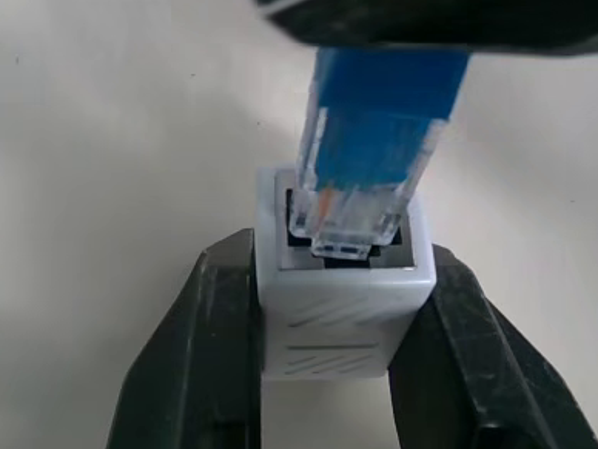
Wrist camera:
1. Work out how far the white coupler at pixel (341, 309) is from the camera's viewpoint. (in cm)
7.7 cm
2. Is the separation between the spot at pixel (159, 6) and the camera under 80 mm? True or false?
False
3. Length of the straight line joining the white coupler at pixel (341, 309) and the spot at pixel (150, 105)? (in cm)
5.8 cm
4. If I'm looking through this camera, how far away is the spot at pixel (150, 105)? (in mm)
112 mm
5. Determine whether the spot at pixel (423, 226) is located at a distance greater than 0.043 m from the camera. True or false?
True
